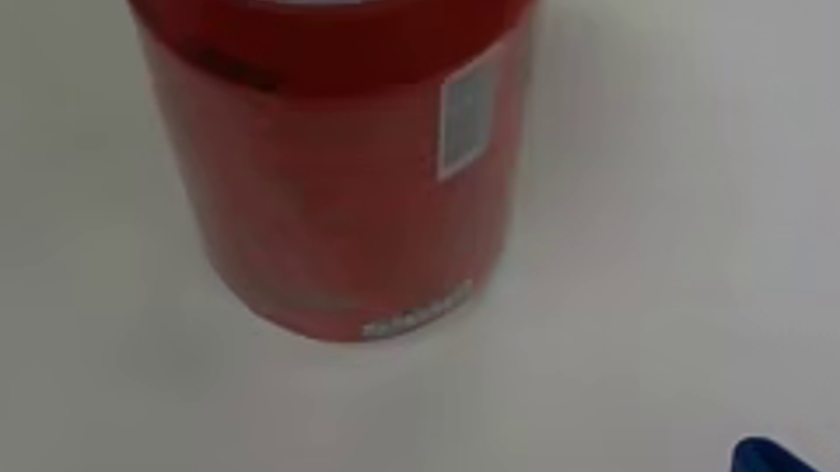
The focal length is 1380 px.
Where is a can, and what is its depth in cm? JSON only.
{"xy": [334, 57], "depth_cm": 18.2}
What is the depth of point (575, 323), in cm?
27.8
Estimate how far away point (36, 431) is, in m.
0.277
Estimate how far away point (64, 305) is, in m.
0.291
